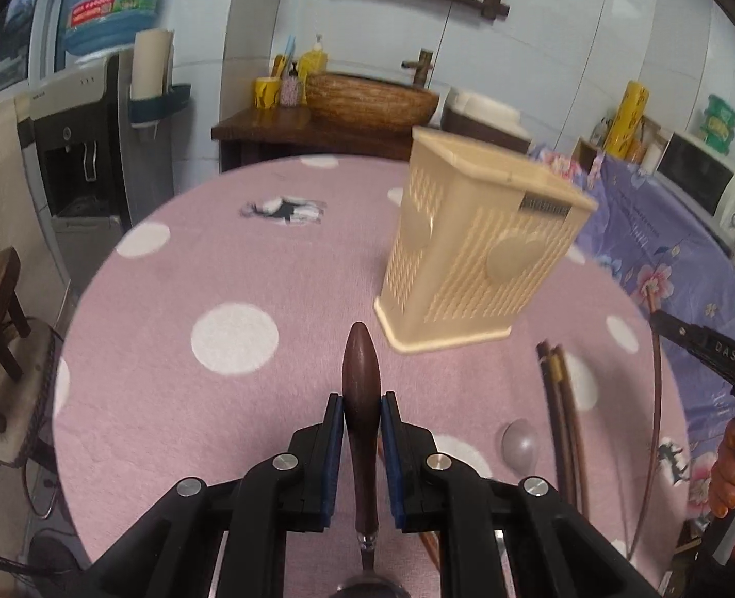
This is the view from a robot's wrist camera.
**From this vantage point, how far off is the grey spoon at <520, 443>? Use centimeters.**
The depth is 19.1 centimeters.

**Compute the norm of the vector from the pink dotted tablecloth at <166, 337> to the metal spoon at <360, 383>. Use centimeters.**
About 18.4 centimeters, straight-line.

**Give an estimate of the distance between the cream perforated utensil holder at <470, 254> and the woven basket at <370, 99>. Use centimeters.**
Somewhere around 65.5 centimeters.

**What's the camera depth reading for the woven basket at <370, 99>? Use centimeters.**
Maybe 65.8 centimeters.

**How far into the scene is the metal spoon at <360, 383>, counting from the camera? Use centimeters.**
That's 11.6 centimeters.

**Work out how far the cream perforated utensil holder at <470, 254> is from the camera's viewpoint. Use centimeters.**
Estimated at 19.1 centimeters.

